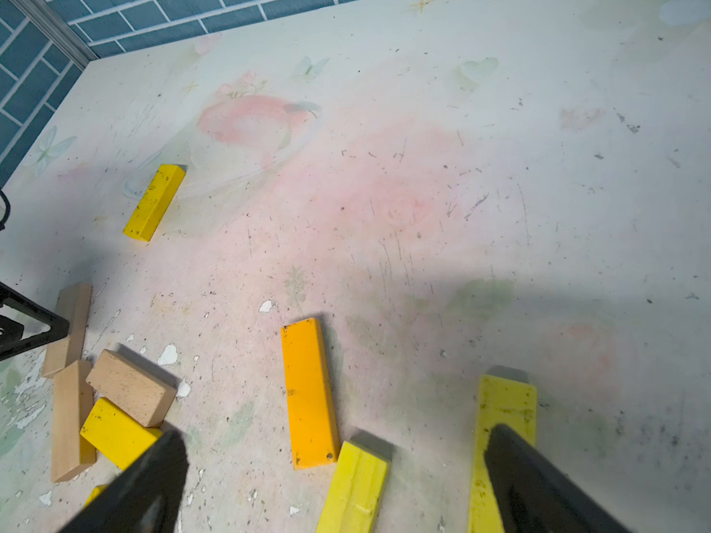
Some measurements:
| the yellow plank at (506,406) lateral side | right |
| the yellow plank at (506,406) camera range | 0.185 m |
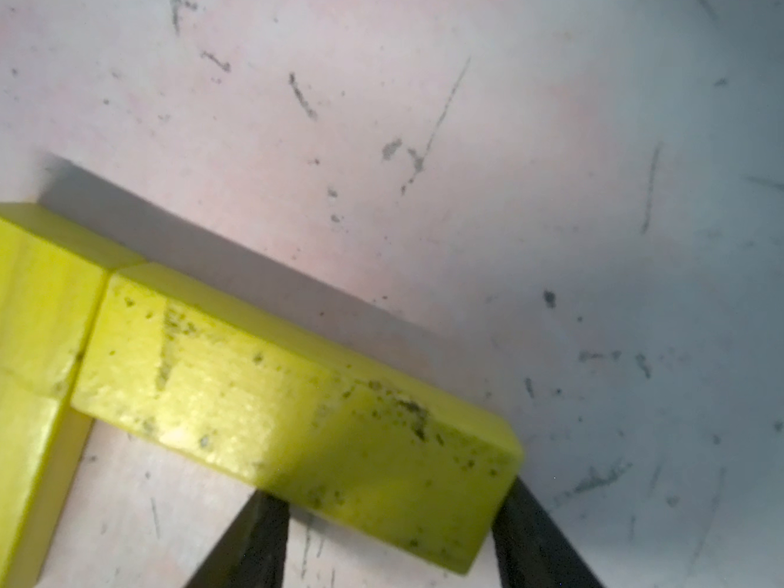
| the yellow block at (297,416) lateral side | left |
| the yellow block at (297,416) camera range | 0.083 m |
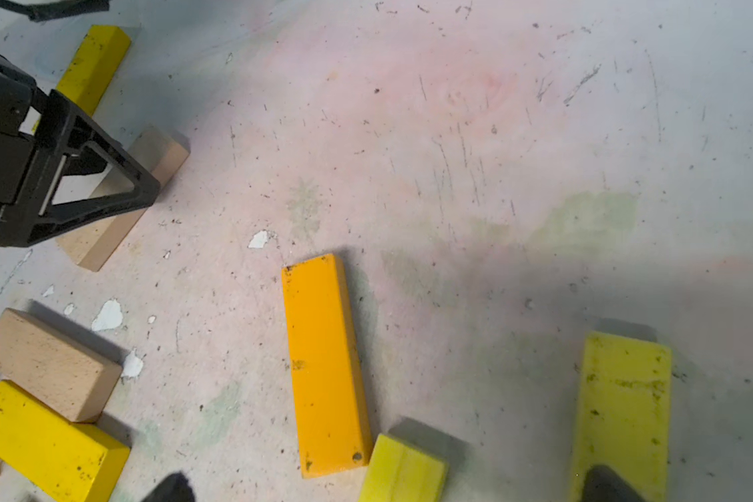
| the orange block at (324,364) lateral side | left |
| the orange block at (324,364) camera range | 0.203 m |
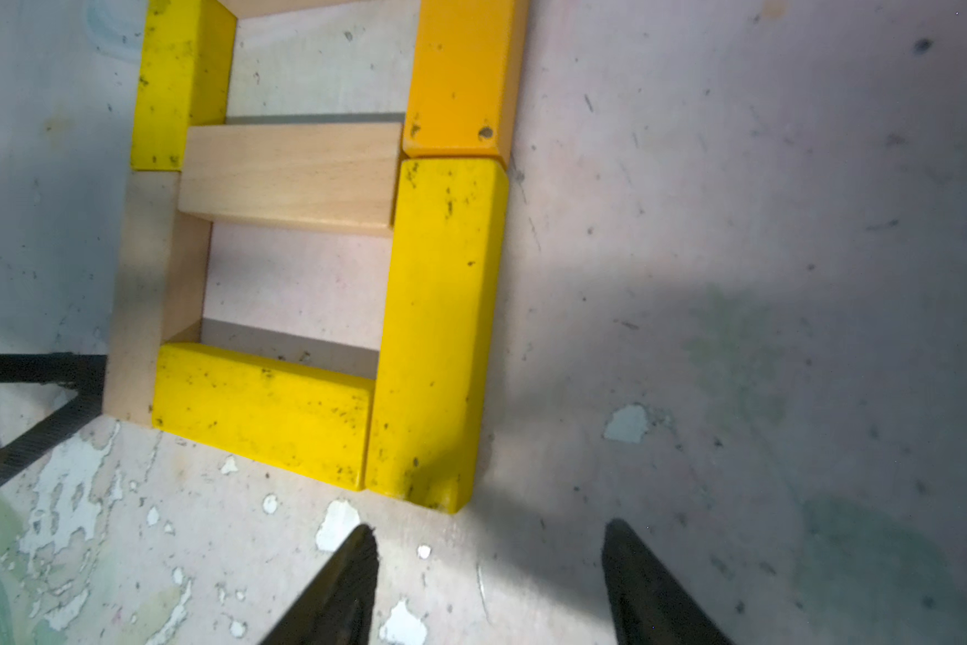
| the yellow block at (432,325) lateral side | left |
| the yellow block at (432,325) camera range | 0.104 m |
